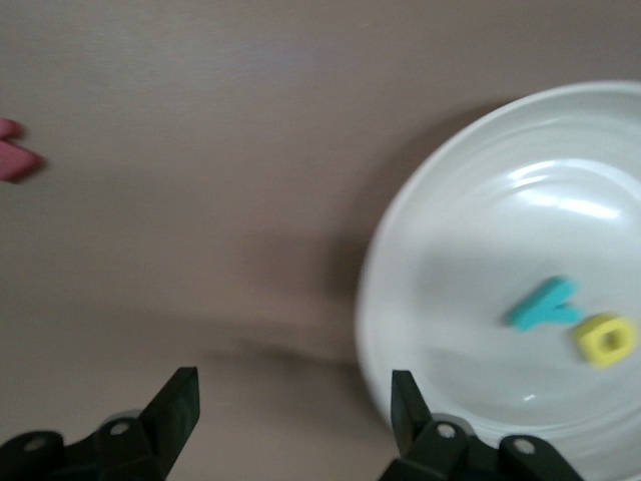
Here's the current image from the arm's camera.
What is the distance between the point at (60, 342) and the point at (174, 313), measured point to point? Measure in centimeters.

around 6.5 cm

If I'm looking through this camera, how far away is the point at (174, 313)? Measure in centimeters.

around 20.3 cm

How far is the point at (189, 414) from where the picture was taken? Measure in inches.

around 5.6 in

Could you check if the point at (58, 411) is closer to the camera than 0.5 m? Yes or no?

yes

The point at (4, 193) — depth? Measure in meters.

around 0.191 m

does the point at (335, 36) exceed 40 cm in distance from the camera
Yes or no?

no

